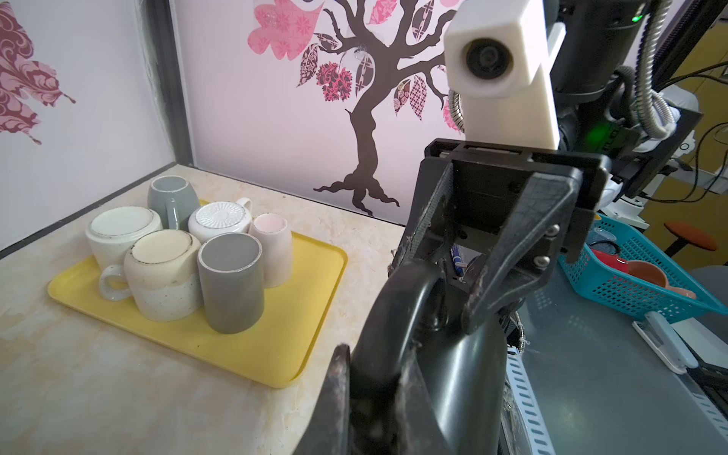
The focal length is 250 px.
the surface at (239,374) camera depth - 32.8 cm
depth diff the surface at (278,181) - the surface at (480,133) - 59.2 cm
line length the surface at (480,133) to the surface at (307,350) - 35.6 cm
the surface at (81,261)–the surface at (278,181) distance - 43.1 cm
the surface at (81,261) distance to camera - 38.5 cm
